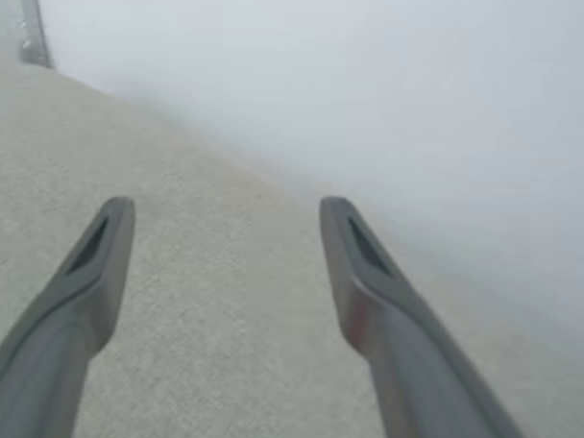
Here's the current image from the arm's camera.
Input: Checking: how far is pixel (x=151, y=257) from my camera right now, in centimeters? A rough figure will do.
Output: Looks like 34 centimeters.
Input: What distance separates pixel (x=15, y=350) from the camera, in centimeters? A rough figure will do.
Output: Depth: 7 centimeters.
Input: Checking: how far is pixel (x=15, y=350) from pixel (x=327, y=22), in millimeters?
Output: roughly 519 millimeters
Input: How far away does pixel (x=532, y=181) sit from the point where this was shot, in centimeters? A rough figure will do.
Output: Estimated at 48 centimeters.
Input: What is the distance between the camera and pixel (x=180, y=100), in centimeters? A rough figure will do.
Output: 72 centimeters, roughly.
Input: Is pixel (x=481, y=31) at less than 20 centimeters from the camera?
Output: No.
